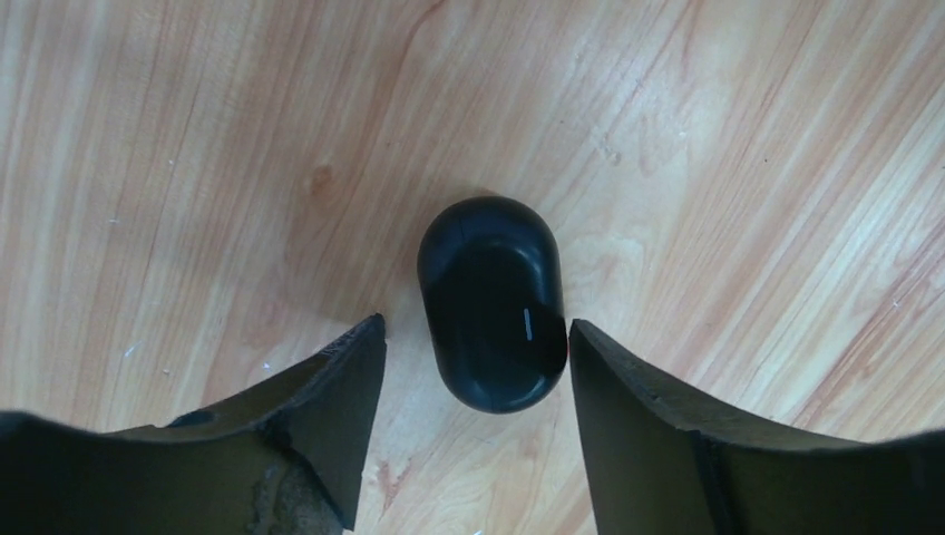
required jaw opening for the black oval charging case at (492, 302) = 4 cm
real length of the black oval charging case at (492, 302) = 6 cm
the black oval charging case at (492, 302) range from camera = 13 cm
